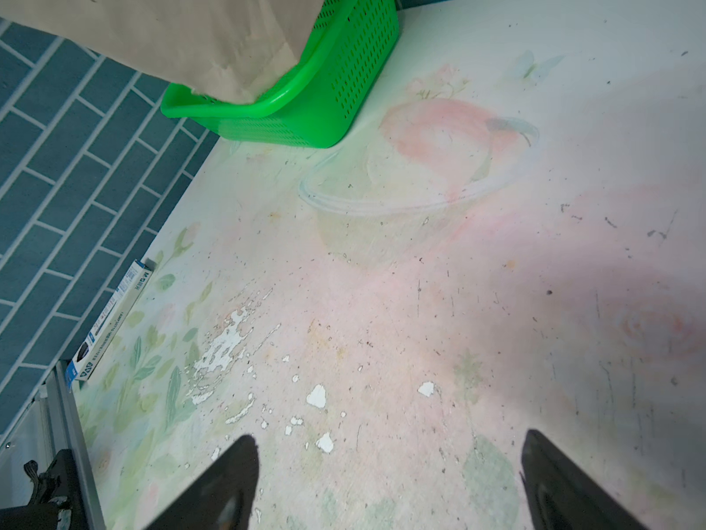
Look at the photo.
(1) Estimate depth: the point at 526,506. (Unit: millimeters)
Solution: In this image, the depth of the point at 526,506 is roughly 155 millimeters.
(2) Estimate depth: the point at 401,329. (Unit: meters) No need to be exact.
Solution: The distance between the lens and the point at 401,329 is 0.24 meters.
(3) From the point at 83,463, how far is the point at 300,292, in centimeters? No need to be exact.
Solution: distance from the point at 83,463 to the point at 300,292 is roughly 38 centimeters
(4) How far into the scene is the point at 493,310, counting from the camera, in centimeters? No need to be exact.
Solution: The z-distance from the camera to the point at 493,310 is 21 centimeters.
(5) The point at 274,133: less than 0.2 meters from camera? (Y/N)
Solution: N
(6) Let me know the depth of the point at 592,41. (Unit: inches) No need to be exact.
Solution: Seen from the camera, the point at 592,41 lies at a depth of 10 inches.
